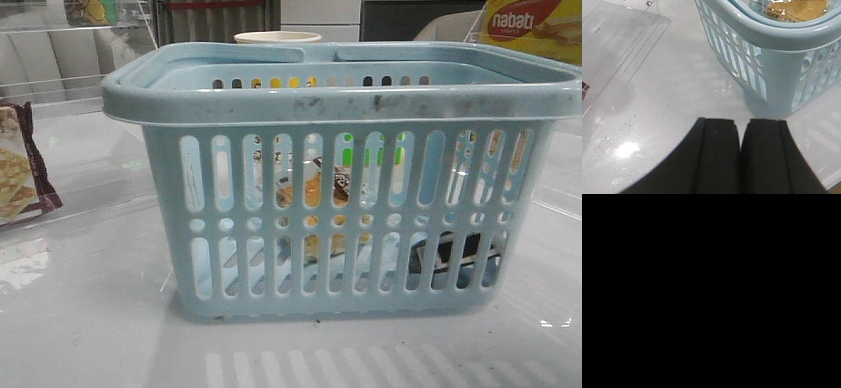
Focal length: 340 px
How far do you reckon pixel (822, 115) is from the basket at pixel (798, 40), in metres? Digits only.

0.19

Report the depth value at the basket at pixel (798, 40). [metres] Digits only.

0.25

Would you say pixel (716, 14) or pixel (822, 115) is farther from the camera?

pixel (822, 115)

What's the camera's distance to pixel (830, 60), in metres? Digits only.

0.35

